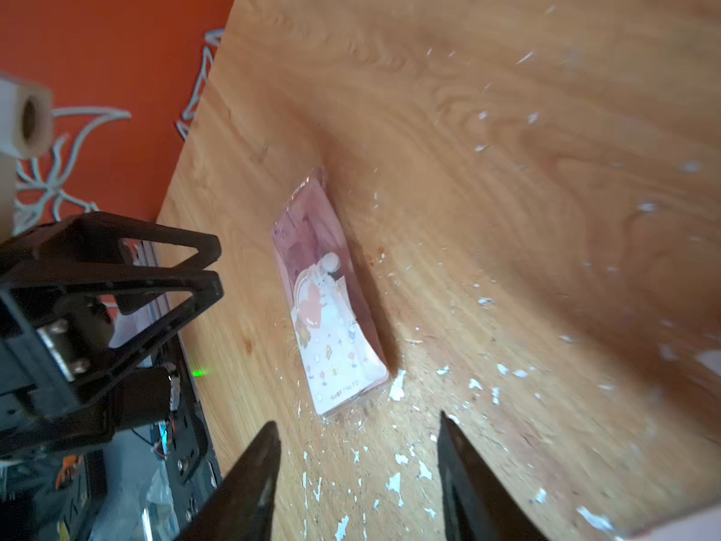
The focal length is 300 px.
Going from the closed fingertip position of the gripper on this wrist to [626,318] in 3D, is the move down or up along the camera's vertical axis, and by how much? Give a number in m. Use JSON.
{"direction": "up", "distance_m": 0.030}

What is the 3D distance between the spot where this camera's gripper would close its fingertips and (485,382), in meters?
0.091

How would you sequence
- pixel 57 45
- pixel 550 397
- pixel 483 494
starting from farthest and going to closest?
pixel 57 45 > pixel 550 397 > pixel 483 494

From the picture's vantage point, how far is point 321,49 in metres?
0.273

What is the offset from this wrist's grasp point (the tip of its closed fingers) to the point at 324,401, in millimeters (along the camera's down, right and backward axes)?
(39, -27, -124)

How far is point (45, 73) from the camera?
1.247 ft

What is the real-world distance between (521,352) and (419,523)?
11.0 cm

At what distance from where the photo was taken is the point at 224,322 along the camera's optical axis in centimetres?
34.1

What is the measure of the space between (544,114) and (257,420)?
30.7 centimetres

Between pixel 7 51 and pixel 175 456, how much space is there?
494 millimetres

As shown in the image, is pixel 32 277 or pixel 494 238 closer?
pixel 32 277

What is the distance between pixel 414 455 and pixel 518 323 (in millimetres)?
95

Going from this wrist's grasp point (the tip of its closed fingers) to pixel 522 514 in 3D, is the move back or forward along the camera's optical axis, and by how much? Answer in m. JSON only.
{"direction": "back", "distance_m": 0.034}

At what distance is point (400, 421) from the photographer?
0.621ft

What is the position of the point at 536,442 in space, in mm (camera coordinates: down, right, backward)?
(75, 82, -143)

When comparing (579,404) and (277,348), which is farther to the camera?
(277,348)

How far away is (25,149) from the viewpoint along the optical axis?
12.5 centimetres

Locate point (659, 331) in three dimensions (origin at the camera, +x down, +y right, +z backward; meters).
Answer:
(0.022, 0.118, -0.120)

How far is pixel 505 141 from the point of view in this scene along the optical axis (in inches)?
6.43

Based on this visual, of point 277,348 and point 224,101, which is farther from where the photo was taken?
point 224,101

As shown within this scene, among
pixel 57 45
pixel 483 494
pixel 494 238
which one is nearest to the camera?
pixel 483 494

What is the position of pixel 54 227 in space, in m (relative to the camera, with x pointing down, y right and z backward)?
(-0.021, -0.157, -0.155)

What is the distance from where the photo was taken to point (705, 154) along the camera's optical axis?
0.116 metres

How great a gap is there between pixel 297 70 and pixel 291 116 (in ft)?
0.142

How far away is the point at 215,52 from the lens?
18.25 inches

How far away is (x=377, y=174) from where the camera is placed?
8.62 inches
